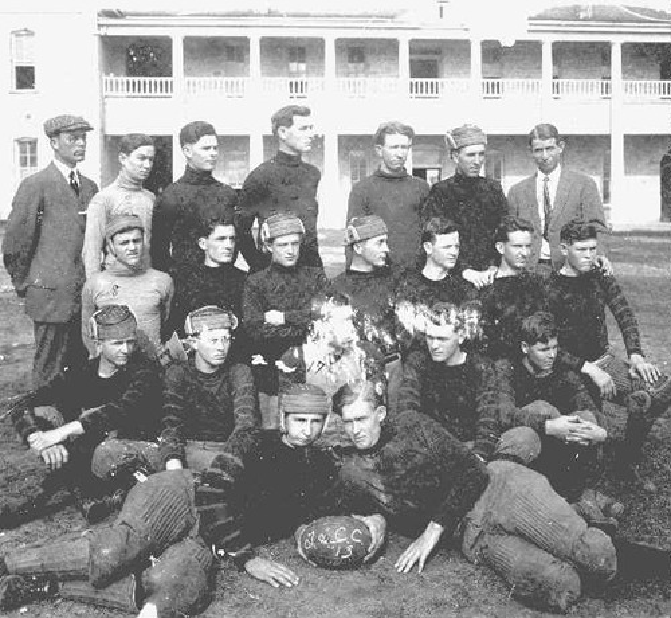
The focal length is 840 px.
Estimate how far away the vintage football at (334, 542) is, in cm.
440.2
